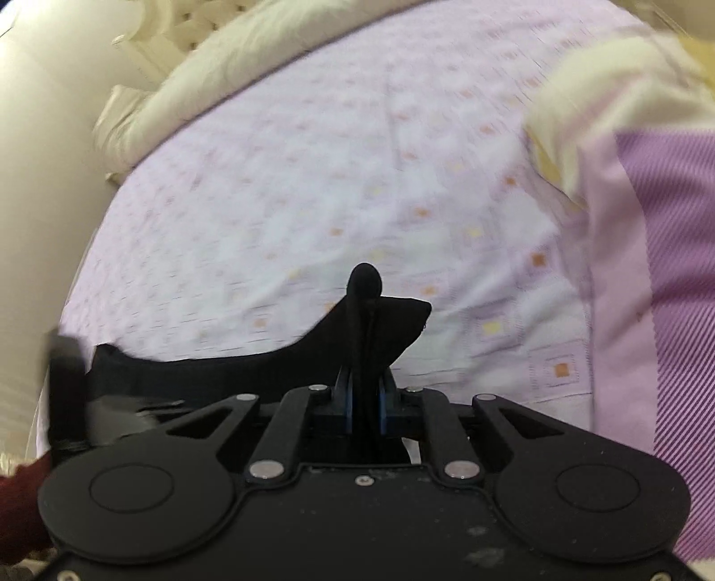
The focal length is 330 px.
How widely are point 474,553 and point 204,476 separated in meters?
0.05

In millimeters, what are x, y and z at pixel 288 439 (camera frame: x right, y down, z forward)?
(-18, 29, 69)

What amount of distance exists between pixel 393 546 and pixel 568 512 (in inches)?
1.19

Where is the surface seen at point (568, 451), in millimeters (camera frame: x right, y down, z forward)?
(42, 30, 55)

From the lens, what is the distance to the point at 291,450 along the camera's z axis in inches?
2.52

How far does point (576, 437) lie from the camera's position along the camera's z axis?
0.195ft

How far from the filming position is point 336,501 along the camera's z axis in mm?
49

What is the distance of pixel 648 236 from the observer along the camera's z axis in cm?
13.6

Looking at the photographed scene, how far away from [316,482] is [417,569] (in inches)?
1.03

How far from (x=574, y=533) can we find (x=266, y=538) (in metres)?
0.05

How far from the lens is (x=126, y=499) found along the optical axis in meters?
0.04

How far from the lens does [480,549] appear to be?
38 millimetres

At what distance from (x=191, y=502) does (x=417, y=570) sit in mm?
39

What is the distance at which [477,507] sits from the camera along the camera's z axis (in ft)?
0.15

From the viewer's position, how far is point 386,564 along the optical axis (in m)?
0.04

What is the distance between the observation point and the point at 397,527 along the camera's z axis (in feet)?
0.14

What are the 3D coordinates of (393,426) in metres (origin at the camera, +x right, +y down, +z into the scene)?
(0.008, 0.036, 0.096)
